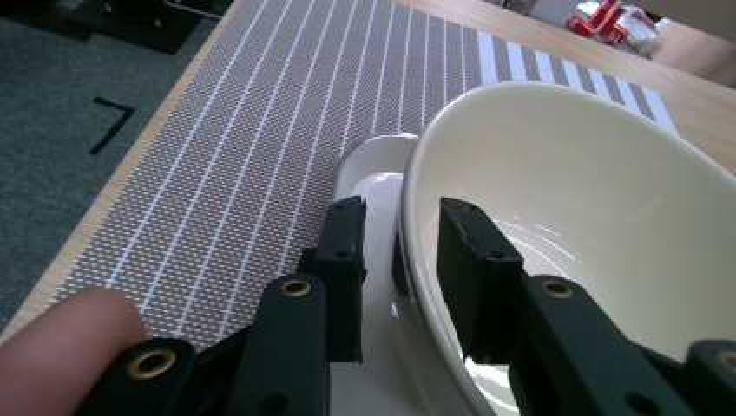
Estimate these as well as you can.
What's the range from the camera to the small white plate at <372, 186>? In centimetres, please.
Its depth is about 16.3 cm.
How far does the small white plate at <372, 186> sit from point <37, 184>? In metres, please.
It comes to 0.940 m.
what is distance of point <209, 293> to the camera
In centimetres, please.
12.6 cm.
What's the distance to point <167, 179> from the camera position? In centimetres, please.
Approximately 14.5 cm.
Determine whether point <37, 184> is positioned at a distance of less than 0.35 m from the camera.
No
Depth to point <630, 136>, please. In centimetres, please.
10.8 cm or so.
